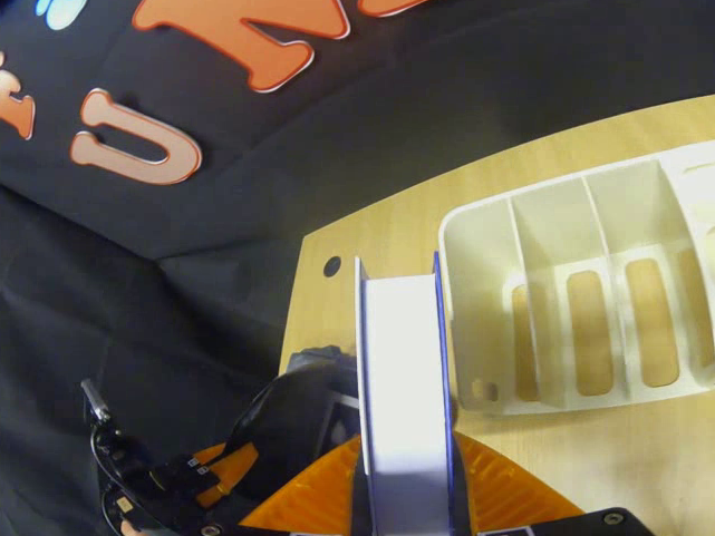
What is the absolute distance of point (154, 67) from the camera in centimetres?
41.9

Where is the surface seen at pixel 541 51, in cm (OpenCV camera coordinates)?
(24.9, -36.5, 37.9)

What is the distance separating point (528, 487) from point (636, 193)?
0.36 metres

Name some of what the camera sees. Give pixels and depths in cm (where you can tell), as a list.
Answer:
- dark bag [292, 419]
- shelf [629, 296]: 35.5 cm

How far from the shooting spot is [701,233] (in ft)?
0.66

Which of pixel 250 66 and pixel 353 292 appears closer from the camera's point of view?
pixel 250 66

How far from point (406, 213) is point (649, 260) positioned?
1.604 ft

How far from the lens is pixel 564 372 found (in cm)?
37.3

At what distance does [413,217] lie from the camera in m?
0.72

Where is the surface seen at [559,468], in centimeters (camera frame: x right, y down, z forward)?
(23.7, 27.2, 31.6)

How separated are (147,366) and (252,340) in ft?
1.29

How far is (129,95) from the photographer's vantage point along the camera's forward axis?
1.526 feet

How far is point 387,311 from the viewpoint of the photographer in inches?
5.55

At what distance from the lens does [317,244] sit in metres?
0.93

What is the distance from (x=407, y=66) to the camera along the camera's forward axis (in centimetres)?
44.9

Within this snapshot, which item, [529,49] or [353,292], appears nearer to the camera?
[529,49]

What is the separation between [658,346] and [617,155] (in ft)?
1.19

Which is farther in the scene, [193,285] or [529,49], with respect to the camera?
[193,285]
